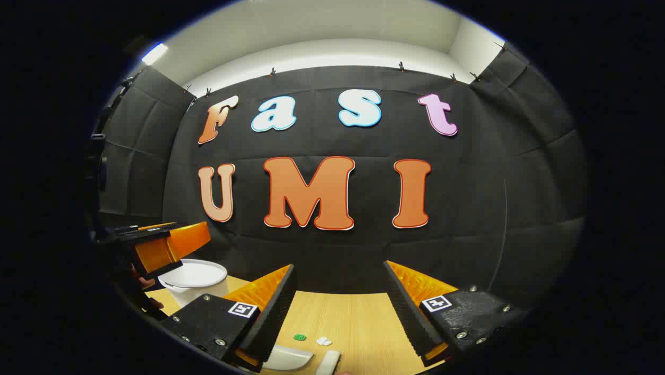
Input: How much is the distance from the surface at (226, 263) to the surface at (361, 203)?
(1) 65 centimetres
(2) 31 centimetres
Output: (1) 65 centimetres
Input: depth from camera for the surface at (236, 283)
(1) 55 centimetres
(2) 33 centimetres
(3) 91 centimetres
Output: (1) 55 centimetres
Input: Depth reading at the surface at (361, 203)?
(1) 58 centimetres
(2) 35 centimetres
(3) 163 centimetres
(4) 98 centimetres
Output: (1) 58 centimetres
Input: Where along the depth axis is the surface at (386, 247), counting from the camera?
(1) 29 centimetres
(2) 56 centimetres
Output: (2) 56 centimetres
Input: How far off is the surface at (216, 249) from whoever took this picture?
(1) 39 centimetres
(2) 82 centimetres
(3) 120 centimetres
(4) 57 centimetres
Output: (4) 57 centimetres
